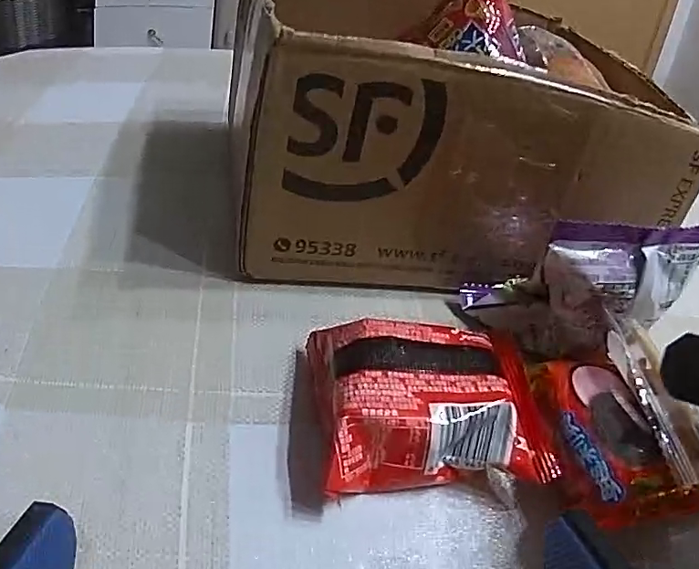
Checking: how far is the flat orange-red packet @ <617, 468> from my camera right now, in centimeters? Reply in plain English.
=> The distance from the camera to the flat orange-red packet @ <617, 468> is 17.4 centimeters.
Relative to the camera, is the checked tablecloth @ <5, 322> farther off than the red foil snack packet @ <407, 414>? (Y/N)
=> Y
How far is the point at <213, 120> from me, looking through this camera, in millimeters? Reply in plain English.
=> The distance from the camera to the point at <213, 120> is 381 millimeters.
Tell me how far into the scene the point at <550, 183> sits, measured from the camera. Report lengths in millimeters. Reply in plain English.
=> The depth of the point at <550, 183> is 236 millimeters.
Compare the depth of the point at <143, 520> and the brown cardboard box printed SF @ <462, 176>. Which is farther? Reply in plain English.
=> Ranking the point at <143, 520> and the brown cardboard box printed SF @ <462, 176> by depth, the farther comes out as the brown cardboard box printed SF @ <462, 176>.
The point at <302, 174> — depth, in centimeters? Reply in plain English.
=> The distance from the camera to the point at <302, 174> is 21.8 centimeters.
